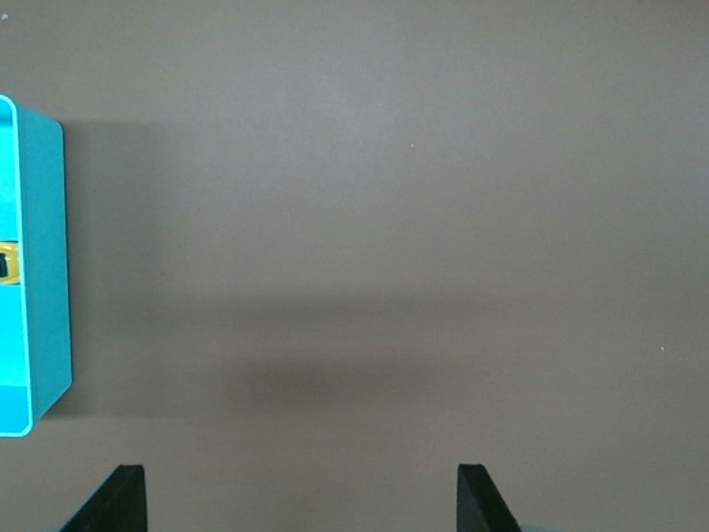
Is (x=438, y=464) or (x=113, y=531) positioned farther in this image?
(x=438, y=464)

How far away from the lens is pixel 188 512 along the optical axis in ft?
2.048

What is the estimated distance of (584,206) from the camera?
0.592 m

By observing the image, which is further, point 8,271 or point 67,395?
point 67,395

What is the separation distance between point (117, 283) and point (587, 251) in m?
0.528

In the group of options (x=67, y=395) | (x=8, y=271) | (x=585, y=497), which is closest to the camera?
(x=8, y=271)

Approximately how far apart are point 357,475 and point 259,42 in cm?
50.1

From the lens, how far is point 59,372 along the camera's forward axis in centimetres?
55.3

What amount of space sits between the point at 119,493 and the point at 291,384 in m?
0.484

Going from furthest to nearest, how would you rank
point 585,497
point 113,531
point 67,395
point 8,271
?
point 585,497
point 67,395
point 8,271
point 113,531

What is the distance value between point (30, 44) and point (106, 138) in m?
0.121

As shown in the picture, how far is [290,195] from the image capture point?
57.4cm

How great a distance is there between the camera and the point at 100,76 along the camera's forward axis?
0.546m

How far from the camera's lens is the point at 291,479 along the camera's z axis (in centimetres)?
62.4

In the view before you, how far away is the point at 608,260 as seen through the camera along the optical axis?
1.976 feet

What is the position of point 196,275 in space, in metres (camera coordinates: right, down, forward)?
(-0.176, 0.011, 0.582)

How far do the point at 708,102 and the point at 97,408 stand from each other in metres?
0.764

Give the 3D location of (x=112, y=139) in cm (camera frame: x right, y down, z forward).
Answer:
(-26.0, -13.6, 55.6)

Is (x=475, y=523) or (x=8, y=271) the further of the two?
(x=8, y=271)

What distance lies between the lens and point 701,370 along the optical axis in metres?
0.627

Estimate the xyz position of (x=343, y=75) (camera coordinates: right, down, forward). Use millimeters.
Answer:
(-12, -201, 559)

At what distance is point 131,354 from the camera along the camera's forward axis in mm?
592

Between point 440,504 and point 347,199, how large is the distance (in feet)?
1.259
